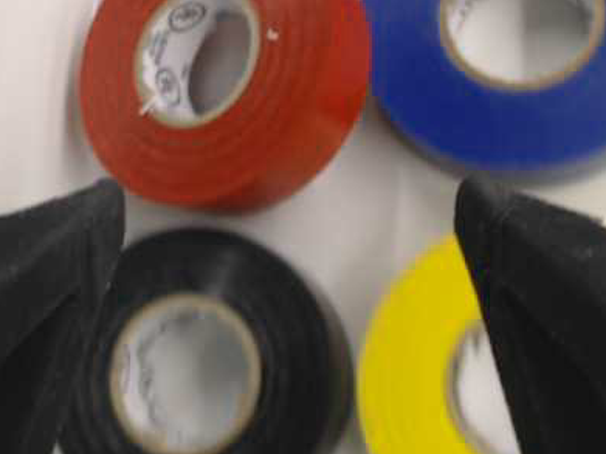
Operator: Point [268, 273] or point [512, 363]: which one is nearer the camera?
Robot: Point [512, 363] is the nearer one.
Operator: Guess how far point [433, 412] is from the lens. Use inches.
Robot: 8.3 inches, roughly.
Operator: Is point [180, 93] less than 22 inches out from the lens? Return a boolean.
Robot: True
Operator: What's the straight distance from point [512, 363] over to point [364, 316]? Use inches.
Robot: roughly 3.9 inches
Operator: Let me know the depth of point [382, 343]. Use inches.
Robot: Around 8.5 inches.
